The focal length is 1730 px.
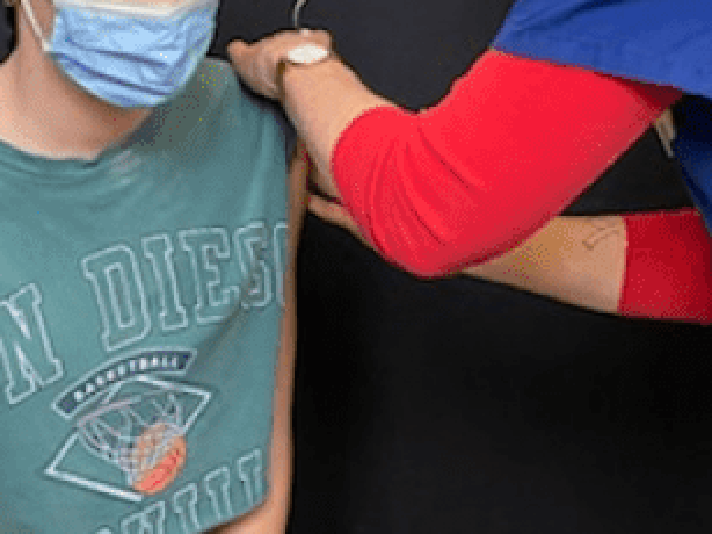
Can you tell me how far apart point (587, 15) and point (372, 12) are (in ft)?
2.31

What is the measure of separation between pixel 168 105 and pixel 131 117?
0.04 m

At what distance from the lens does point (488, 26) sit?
174 cm

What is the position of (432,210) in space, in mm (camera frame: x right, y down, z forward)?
(50, -37, 1142)

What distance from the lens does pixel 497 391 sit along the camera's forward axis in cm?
191

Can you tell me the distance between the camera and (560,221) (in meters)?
1.44

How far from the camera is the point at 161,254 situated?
4.45 ft

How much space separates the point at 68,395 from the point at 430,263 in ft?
1.09

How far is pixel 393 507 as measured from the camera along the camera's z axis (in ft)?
6.46

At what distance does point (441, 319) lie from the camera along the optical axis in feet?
6.16

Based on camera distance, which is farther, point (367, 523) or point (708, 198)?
point (367, 523)

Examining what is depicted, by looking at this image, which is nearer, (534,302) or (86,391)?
(86,391)

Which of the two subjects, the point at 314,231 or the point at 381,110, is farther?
the point at 314,231

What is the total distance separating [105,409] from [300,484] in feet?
2.08

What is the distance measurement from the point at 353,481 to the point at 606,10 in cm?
101

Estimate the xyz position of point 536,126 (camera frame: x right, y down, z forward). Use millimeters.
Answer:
(112, -87, 1084)

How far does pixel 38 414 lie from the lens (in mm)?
1325

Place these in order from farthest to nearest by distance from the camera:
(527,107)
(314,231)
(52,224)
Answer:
1. (314,231)
2. (52,224)
3. (527,107)

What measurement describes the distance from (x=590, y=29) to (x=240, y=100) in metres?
0.45

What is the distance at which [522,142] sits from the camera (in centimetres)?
109

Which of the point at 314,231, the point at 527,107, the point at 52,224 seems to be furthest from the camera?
the point at 314,231

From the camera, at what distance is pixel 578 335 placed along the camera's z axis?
189 centimetres

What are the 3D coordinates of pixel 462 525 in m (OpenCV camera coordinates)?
(0.12, 0.29, 1.98)
